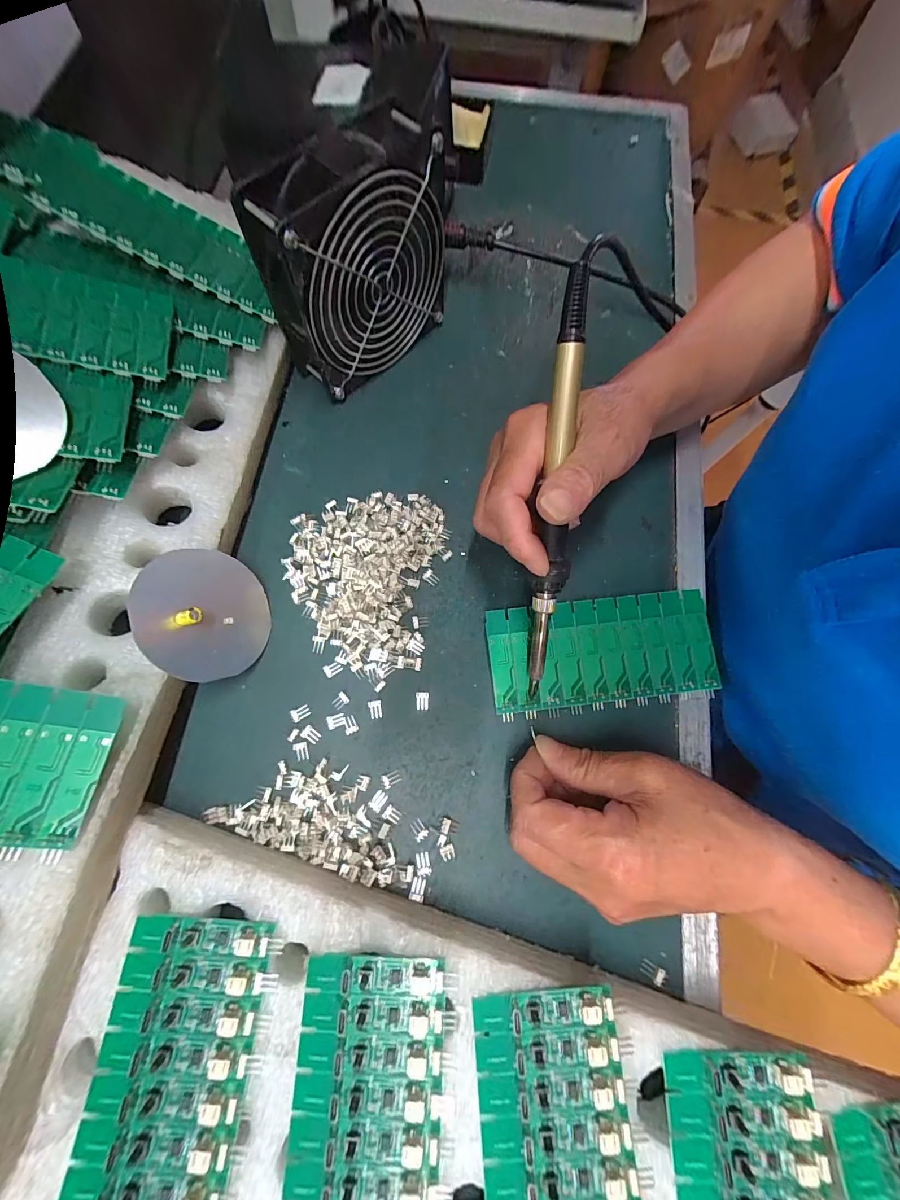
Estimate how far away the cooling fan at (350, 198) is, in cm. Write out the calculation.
Edges: (336, 46), (336, 400)
Physical size across the line of sight ≈ 23.2 cm
Size in the image = 400 - 46 = 354 px
Focal length ≈ 420 px
Distance from the camera = focal length * physical size / size in the image = 420 * 23.2 / 354 = 27.5 cm
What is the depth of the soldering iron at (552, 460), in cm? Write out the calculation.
Edges: (574, 263), (538, 691)
Physical size across the line of sight ≈ 21.6 cm
Size in the image = sqrt((574 - 538)^2 + (691 - 263)^2) = 430 px
Distance from the camera = focal length * physical size / size in the image = 420 * 21.6 / 430 = 21.1 cm
